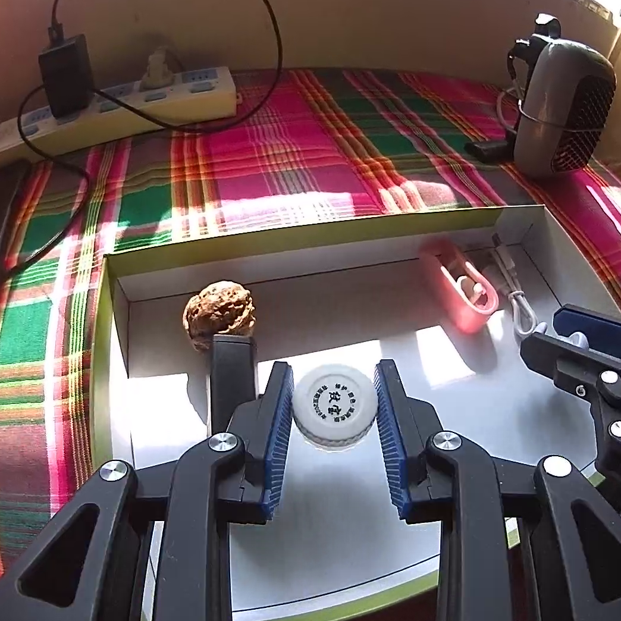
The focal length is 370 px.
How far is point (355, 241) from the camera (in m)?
0.18
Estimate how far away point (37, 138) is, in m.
0.22
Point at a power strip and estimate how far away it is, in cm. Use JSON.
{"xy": [198, 95], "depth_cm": 26.5}
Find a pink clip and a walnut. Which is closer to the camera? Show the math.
Pink clip: at (469, 299), depth ~ 17.4 cm
Walnut: at (220, 307), depth ~ 13.5 cm
Depths: 13.5 < 17.4
Closer: walnut
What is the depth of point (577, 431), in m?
0.14
